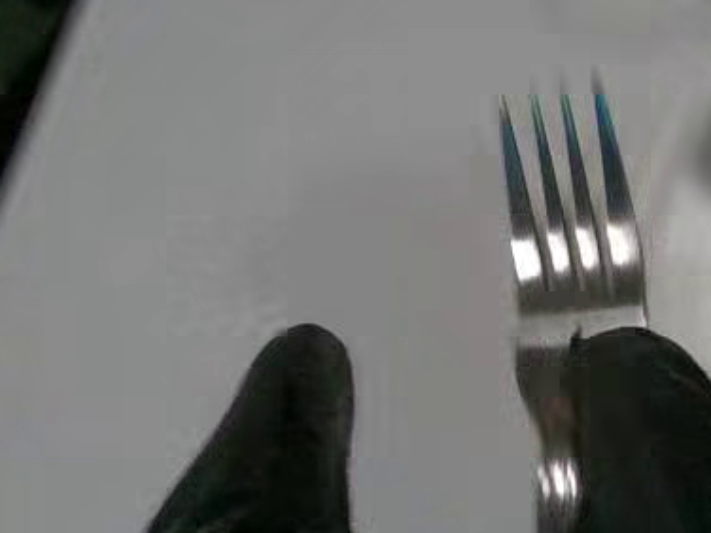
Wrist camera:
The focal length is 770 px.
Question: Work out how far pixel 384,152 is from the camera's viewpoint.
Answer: 0.191 m

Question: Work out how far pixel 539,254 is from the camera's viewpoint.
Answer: 0.149 m

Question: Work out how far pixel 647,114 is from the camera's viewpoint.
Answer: 0.155 m

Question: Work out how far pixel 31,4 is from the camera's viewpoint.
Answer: 0.836 m

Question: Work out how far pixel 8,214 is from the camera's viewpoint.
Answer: 0.268 m

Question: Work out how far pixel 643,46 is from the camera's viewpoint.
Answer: 0.160 m

